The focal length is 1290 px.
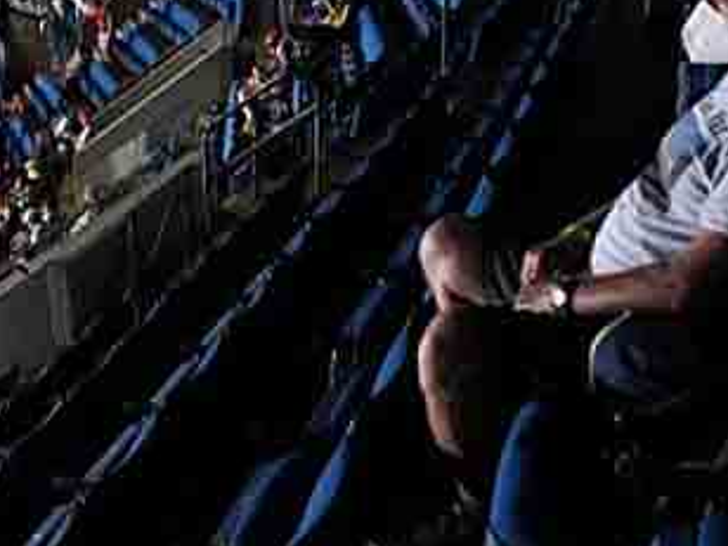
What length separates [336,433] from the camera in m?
2.19

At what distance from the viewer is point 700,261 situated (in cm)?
168

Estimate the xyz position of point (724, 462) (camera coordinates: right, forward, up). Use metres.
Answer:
(0.42, 1.59, -0.22)

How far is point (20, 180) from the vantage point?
892 cm

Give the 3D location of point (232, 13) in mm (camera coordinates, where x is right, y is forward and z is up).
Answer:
(-900, 8776, 1788)

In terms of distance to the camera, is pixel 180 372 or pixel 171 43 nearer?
pixel 180 372

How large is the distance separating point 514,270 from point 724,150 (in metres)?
0.39

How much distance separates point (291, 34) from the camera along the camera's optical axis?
5967 millimetres

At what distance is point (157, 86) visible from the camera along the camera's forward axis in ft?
27.1

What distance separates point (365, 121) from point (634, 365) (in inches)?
139

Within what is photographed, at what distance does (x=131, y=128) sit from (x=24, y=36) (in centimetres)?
525

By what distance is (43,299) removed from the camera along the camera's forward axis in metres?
5.74

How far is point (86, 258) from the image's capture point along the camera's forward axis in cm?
573

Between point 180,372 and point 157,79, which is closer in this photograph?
point 180,372

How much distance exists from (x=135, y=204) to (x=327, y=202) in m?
2.32

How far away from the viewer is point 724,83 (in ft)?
6.11

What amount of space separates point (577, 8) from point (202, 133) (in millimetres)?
2404

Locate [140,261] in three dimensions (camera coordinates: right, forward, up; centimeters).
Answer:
(-101, 581, 5)

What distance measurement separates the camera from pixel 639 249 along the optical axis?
1.88m

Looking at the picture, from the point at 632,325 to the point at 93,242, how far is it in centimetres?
430
